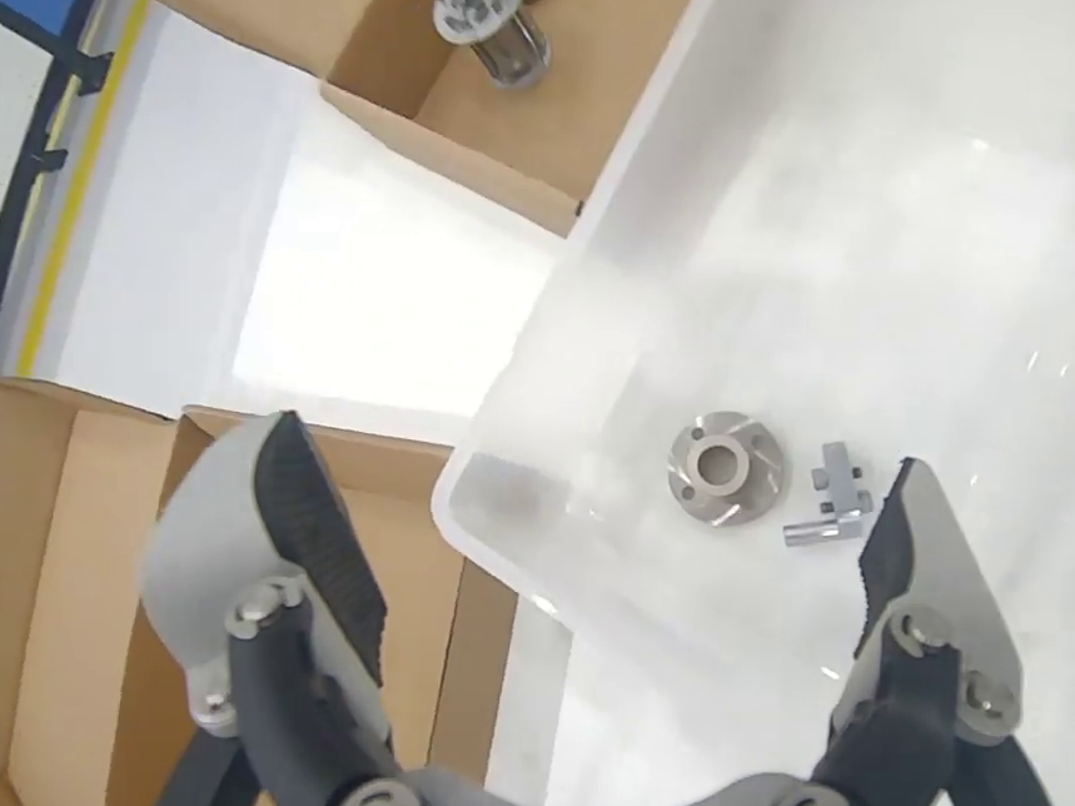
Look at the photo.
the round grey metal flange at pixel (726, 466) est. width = 2.1 inches
